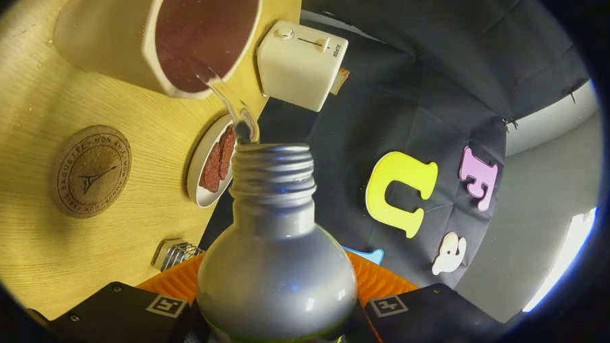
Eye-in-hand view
Pick the farther one: the surface at (198, 215) or the surface at (385, 20). Format: JSON
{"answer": "surface at (385, 20)"}
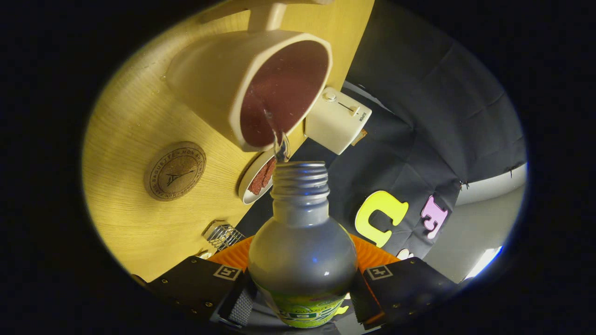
Pick the farther one: the surface at (213, 107) or the surface at (320, 148). Format: JSON
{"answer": "surface at (320, 148)"}
